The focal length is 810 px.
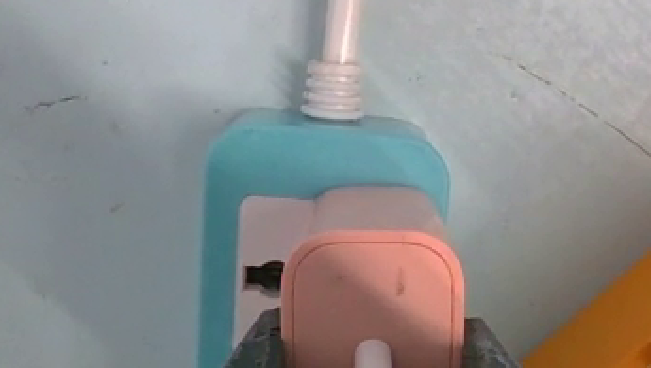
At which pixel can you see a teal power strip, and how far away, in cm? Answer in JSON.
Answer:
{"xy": [250, 185], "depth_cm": 15.9}

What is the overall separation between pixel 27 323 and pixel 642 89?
15.4 cm

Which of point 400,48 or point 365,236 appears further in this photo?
point 400,48

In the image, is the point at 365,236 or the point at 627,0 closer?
the point at 365,236

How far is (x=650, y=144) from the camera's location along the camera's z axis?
0.188 metres

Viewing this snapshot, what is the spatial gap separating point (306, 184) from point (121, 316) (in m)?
0.066

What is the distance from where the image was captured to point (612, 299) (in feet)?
0.617

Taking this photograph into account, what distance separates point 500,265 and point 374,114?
0.047 metres

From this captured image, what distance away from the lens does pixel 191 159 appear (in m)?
0.189

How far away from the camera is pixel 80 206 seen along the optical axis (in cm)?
19.0

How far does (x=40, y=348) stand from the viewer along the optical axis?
196mm

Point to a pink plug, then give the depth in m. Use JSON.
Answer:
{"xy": [372, 285], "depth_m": 0.120}

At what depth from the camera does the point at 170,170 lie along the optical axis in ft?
0.620

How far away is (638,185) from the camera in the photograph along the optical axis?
0.621ft

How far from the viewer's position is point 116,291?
194 mm

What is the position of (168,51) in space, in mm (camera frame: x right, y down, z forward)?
(-34, -29, 185)

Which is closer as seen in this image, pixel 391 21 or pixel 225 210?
pixel 225 210

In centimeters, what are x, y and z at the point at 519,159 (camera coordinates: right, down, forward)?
(4.6, -0.6, 18.8)
